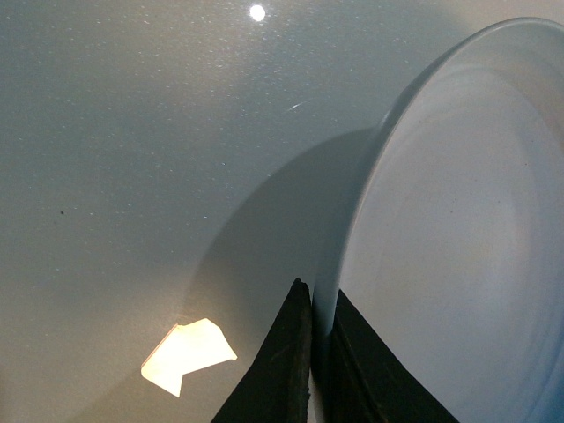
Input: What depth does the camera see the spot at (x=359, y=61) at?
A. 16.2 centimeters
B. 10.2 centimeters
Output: A. 16.2 centimeters
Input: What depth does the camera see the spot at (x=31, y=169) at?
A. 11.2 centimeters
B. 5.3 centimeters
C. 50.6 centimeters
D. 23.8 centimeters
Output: A. 11.2 centimeters
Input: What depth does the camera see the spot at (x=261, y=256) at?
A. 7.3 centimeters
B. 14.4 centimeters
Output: B. 14.4 centimeters
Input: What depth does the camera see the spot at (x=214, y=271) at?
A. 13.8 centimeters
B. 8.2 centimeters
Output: A. 13.8 centimeters
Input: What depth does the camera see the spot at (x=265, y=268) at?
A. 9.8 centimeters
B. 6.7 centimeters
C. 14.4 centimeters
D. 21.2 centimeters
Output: C. 14.4 centimeters
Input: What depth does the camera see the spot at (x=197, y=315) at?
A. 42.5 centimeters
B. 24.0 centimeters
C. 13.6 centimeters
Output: C. 13.6 centimeters
